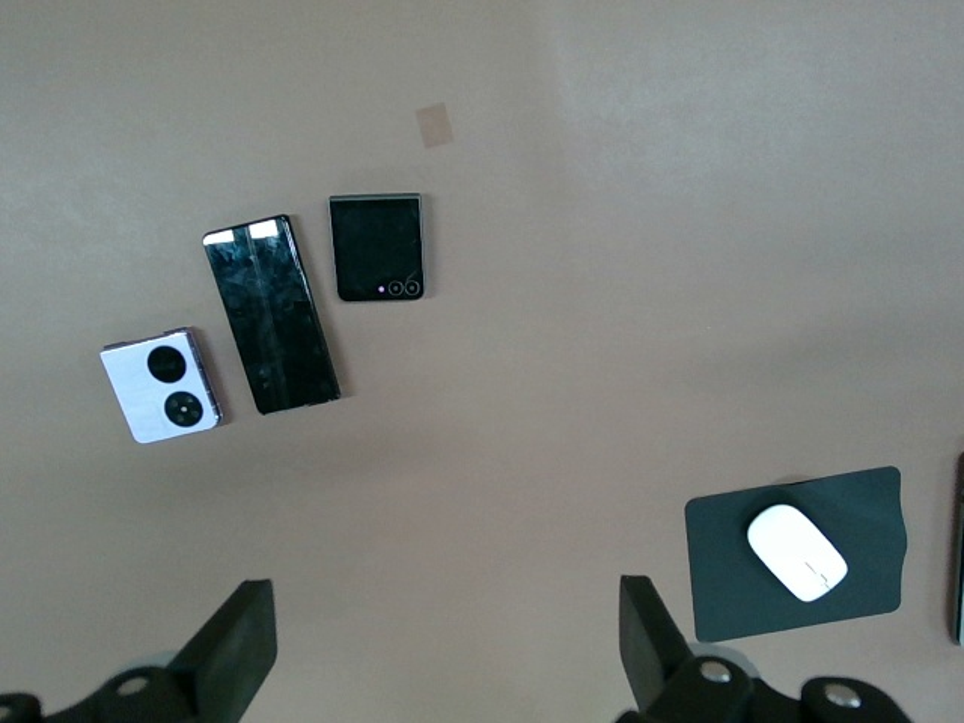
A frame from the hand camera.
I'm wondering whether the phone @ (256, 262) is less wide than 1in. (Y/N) N
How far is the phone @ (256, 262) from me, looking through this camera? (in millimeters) approximately 469mm
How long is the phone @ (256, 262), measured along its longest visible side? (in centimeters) approximately 15.3cm
